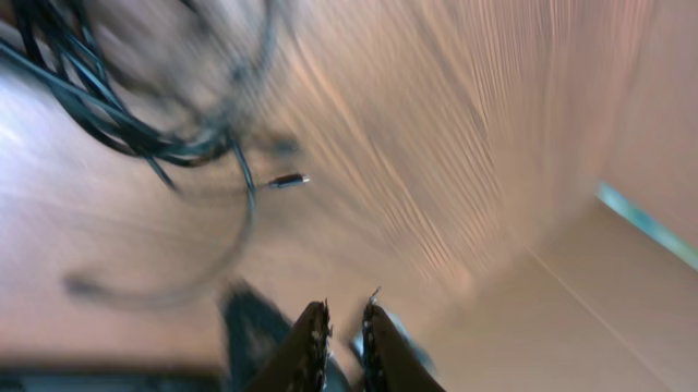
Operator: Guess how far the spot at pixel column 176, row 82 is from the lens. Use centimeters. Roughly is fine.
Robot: 23
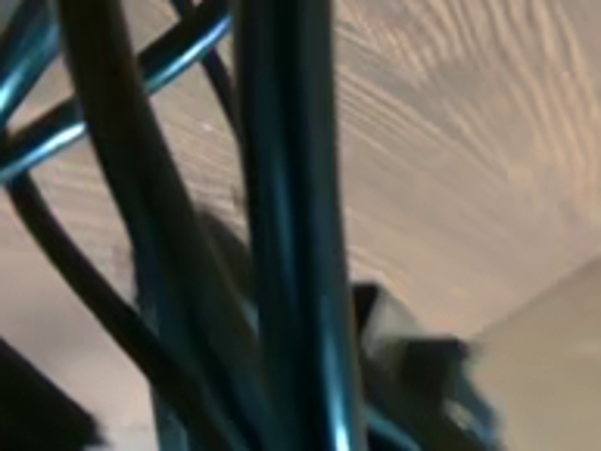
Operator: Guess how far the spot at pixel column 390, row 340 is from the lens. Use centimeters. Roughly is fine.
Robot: 25
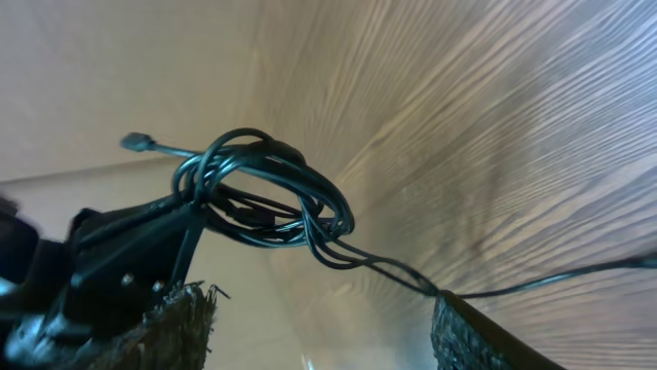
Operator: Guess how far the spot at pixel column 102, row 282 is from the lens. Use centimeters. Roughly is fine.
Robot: 19
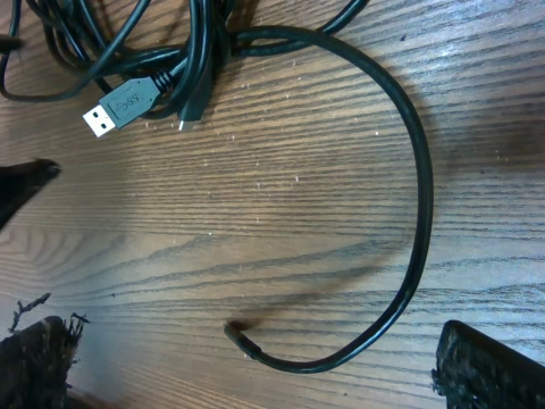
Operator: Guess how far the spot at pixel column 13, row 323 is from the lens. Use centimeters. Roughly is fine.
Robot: 44
